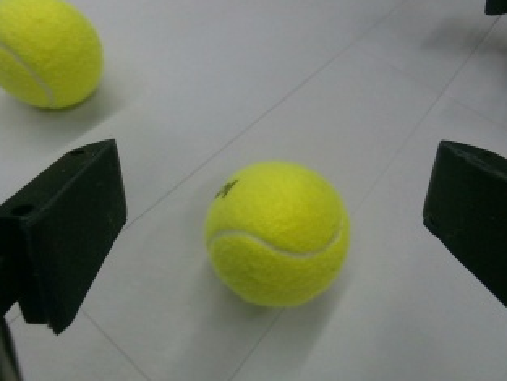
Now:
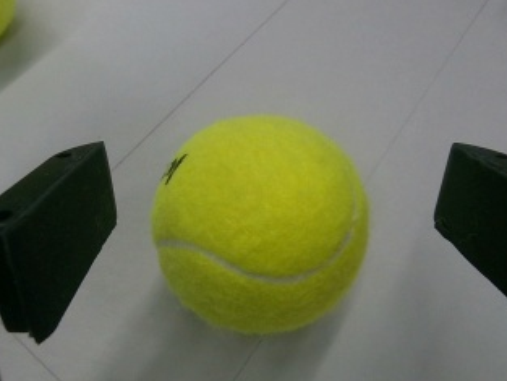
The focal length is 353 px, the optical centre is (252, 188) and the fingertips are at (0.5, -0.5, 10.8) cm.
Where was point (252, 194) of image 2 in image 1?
[282, 201]
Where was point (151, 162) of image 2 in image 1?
[190, 196]
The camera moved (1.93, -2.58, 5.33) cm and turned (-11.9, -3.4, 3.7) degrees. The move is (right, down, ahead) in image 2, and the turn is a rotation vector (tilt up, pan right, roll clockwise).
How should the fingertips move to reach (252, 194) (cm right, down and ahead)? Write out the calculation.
Same point in image 1: (282, 201)
Lens distortion: small
Corrected for the turn = (282, 201) rotated by (11.9, 3.4, -3.7) degrees = (302, 124)
Shift in y = 124 - 194 = -70 px
Pixels from centre = 124 - 188 = -64 px
Depth = (focal length × move down - pixels from centre × move ahead) / shift = (353 × (-2.58) - (-64) × 5.33) / (-70) = (-910.74 - (-341.12)) / (-70) = -569.62 / (-70) = 8.1 cm
Right of the camera = (x - centre x) × depth / focal length = (252 - 252) × 8.1 / 353 = 0.0 cm
Down from the camera = (y - centre y) × depth / focal length = (194 - 188) × 8.1 / 353 = 0.1 cm
From the fingertips = (right, down, depth) - fingertips = (0.0, 0.1, 8.1) - (0.5, -0.5, 10.8) = (-0.5, 0.6, -2.7) cm
Would the fingertips close on that exact spot? maybe
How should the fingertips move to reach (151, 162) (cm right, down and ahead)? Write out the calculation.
Same point in image 1: (190, 196)
Lens distortion: small
Corrected for the turn = (190, 196) rotated by (11.9, 3.4, -3.7) degrees = (209, 126)
Shift in x = 209 - 151 = 58 px
Pixels from centre = 209 - 252 = -43 px
Depth = (focal length × move right - pixels from centre × move ahead) / shift = (353 × 1.93 - (-43) × 5.33) / 58 = (681.29 - (-229.19)) / 58 = 910.48 / 58 = 15.7 cm
Right of the camera = (x - centre x) × depth / focal length = (151 - 252) × 15.7 / 353 = -4.5 cm
Down from the camera = (y - centre y) × depth / focal length = (162 - 188) × 15.7 / 353 = -1.2 cm
From the fingertips = (right, down, depth) - fingertips = (-4.5, -1.2, 15.7) - (0.5, -0.5, 10.8) = (-5.0, -0.7, 4.9) cm
Would the fingertips close on that exact spot? no
